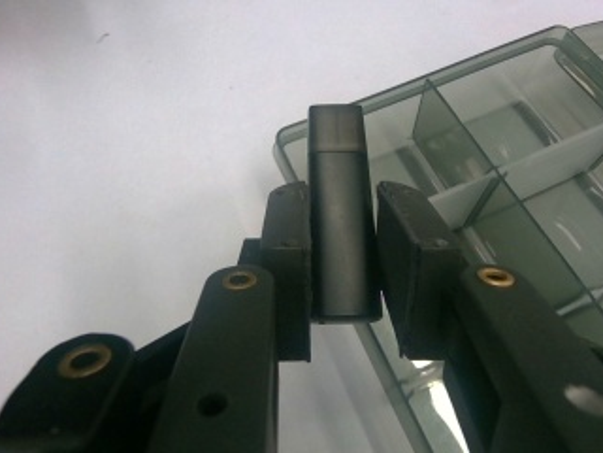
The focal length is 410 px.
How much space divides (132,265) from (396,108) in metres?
0.129

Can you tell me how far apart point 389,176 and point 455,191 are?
0.053 metres

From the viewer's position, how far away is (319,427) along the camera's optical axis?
0.481 ft

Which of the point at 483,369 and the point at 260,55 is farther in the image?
the point at 260,55

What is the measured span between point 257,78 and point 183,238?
0.319 ft

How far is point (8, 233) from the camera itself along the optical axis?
0.628ft

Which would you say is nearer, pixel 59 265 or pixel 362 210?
pixel 362 210

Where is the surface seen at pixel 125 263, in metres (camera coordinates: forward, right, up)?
(0.180, -0.076, -0.016)

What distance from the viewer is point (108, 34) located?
0.245 meters

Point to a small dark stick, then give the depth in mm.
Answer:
(342, 227), 100 mm

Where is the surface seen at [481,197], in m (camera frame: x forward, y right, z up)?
(0.146, 0.065, 0.011)

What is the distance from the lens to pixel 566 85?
0.196m

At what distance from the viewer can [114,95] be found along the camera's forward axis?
223 mm

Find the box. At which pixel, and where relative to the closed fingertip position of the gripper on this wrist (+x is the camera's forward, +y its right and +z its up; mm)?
[566,178], offset (63, 103, 27)

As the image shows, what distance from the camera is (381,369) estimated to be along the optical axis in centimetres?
11.6

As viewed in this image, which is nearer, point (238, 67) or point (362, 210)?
point (362, 210)

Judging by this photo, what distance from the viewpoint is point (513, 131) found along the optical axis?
0.190 meters

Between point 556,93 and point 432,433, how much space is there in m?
0.167

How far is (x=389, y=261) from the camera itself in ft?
0.288
